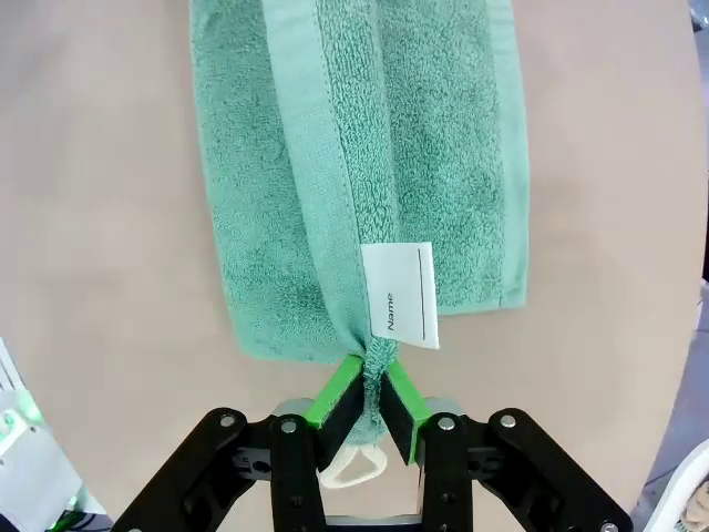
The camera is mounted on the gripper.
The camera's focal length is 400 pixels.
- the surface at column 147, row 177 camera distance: 21cm.
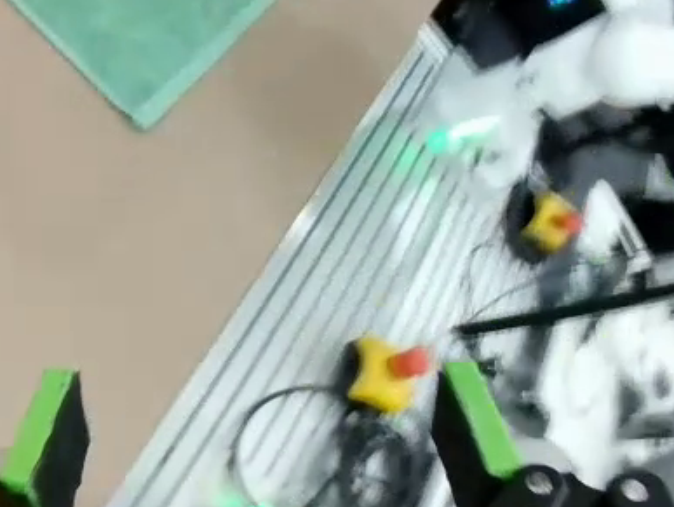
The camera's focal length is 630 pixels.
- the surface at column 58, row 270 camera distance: 46cm.
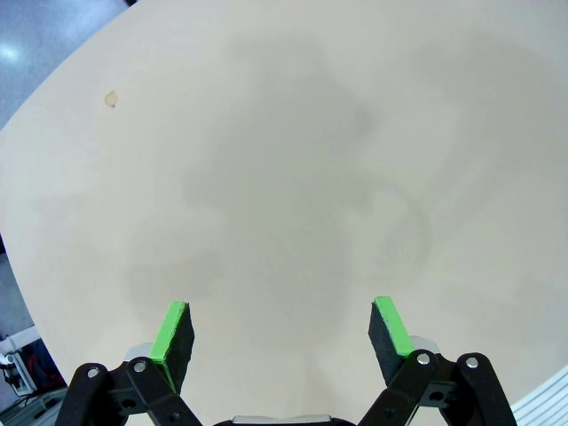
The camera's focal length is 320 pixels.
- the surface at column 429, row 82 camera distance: 25cm.
